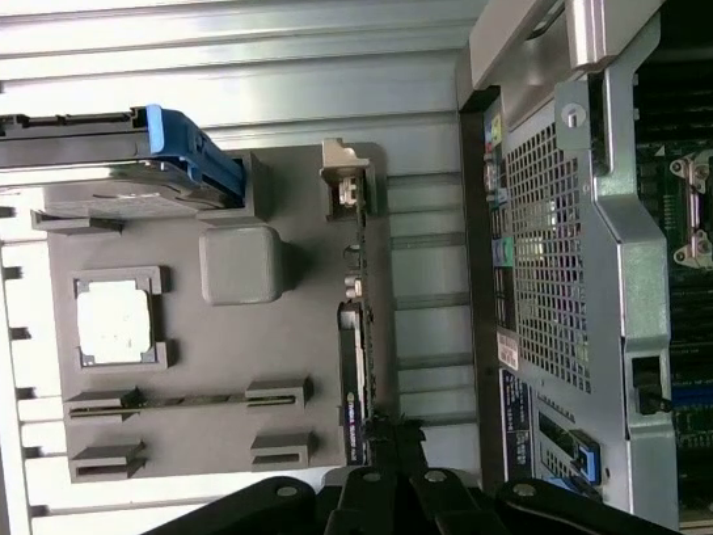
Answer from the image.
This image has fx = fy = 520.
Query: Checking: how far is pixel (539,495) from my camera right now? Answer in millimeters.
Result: 99 mm
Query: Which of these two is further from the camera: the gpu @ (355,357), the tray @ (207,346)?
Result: The tray
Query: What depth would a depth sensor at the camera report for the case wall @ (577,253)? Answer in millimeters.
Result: 202 mm
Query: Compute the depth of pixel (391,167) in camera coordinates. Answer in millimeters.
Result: 338 mm
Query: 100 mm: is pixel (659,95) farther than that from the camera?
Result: Yes
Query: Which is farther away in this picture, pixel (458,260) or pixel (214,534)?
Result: Pixel (458,260)
